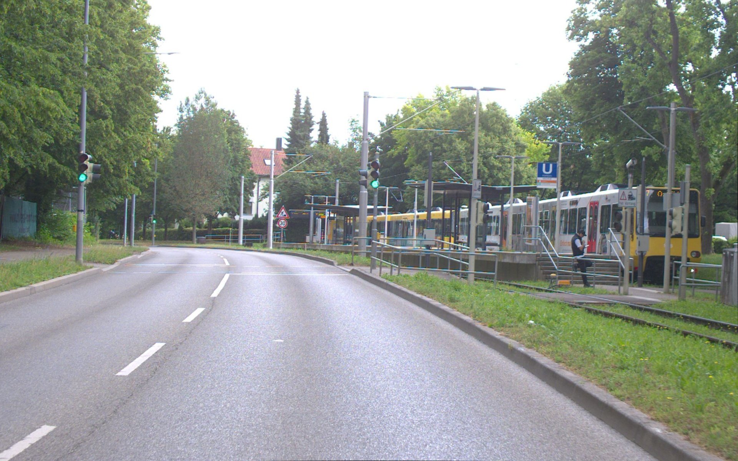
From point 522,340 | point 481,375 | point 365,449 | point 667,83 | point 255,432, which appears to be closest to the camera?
point 365,449

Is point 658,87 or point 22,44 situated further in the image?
point 658,87

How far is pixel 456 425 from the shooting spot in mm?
9474

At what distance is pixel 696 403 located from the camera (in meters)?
9.50

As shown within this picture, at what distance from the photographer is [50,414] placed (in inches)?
391

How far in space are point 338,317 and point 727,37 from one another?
144ft

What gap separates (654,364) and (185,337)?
641 centimetres

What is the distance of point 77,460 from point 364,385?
13.2 feet

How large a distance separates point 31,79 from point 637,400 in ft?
77.4

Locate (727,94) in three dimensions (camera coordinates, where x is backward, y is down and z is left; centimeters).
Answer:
(-6100, -604, -1672)

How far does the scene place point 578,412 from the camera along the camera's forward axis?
10.2 metres

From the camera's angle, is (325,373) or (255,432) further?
(325,373)

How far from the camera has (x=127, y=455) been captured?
27.0ft

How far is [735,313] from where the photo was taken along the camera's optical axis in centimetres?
2743

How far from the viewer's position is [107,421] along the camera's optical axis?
381 inches

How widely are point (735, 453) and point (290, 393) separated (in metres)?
4.49

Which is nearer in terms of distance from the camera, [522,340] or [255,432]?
[255,432]

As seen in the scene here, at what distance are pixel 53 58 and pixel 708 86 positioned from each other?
129 ft

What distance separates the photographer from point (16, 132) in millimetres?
31244

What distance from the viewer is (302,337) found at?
16139 millimetres

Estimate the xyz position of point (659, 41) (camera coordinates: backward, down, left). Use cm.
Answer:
(-6634, -923, -1477)

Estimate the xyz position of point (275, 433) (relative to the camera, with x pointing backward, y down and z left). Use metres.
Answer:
(-9.16, 1.43, 0.64)

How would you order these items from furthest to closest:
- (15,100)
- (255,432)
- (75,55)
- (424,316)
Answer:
1. (75,55)
2. (15,100)
3. (424,316)
4. (255,432)
